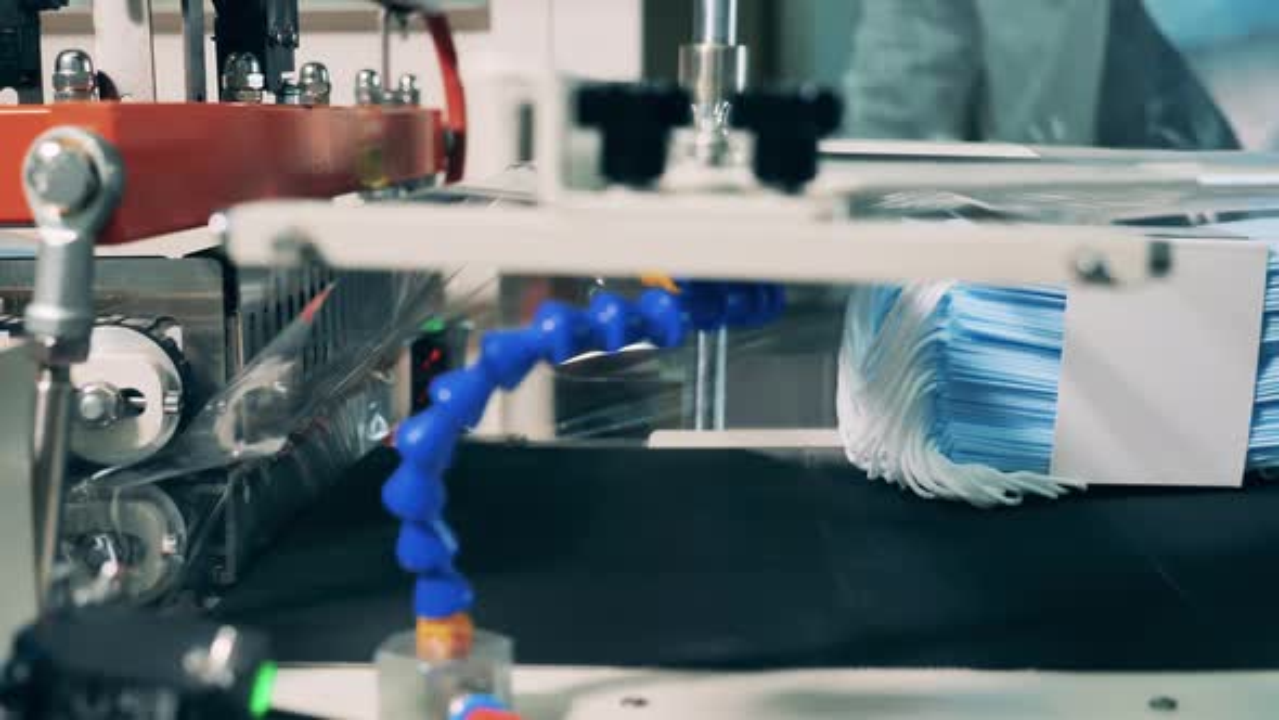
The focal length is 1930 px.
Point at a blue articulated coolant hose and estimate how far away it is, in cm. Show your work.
Pixel: (508, 374)
Endpoints: (395, 551), (742, 283)
Apparent size = √((742 - 395)² + (551 - 283)²) = 438 px
Actual size ≈ 14.6 cm
Depth = focal length × actual size / apparent size = 1930 × 14.6 / 438 = 64.3 cm
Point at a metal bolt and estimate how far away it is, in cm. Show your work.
Pixel: (61, 176)
Endpoints: (35, 148), (87, 202)
Apparent size = √((87 - 35)² + (202 - 148)²) = 75 px
Actual size ≈ 2.4 cm
Depth = focal length × actual size / apparent size = 1930 × 2.4 / 75 = 61.8 cm
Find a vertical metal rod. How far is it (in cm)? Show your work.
Pixel: (50, 467)
Endpoints: (42, 610), (55, 365)
Apparent size = √((55 - 42)² + (610 - 365)²) = 245 px
Actual size ≈ 8.2 cm
Depth = focal length × actual size / apparent size = 1930 × 8.2 / 245 = 64.6 cm
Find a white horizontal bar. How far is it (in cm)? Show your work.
Pixel: (675, 241)
Endpoints: (226, 228), (1150, 248)
Apparent size = √((1150 - 226)² + (248 - 228)²) = 924 px
Actual size ≈ 26.3 cm
Depth = focal length × actual size / apparent size = 1930 × 26.3 / 924 = 54.9 cm
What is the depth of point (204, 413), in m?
0.826
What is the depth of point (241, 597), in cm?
83.7
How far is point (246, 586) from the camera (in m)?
0.851
